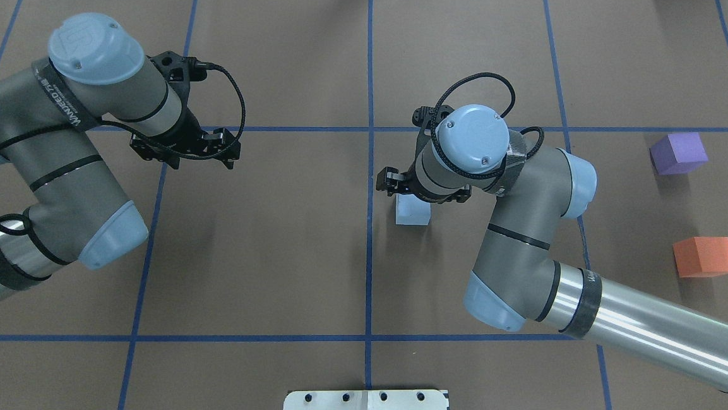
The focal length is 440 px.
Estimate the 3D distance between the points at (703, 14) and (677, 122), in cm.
31.4
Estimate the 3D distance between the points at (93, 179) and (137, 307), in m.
0.385
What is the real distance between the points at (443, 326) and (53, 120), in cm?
62.6
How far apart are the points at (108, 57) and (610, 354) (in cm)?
84.5
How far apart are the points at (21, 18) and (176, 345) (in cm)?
81.9
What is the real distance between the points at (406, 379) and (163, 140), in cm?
52.7
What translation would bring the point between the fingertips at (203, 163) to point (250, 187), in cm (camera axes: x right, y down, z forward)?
4.7, 4.2, 11.0
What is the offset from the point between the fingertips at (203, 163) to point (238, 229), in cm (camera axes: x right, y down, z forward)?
3.4, 12.0, 8.0
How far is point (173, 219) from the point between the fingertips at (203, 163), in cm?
15.9
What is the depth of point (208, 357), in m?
0.740
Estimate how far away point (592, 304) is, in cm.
48.5
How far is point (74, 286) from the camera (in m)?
0.781
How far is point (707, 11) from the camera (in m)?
1.022
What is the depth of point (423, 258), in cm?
80.8
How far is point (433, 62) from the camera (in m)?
0.959
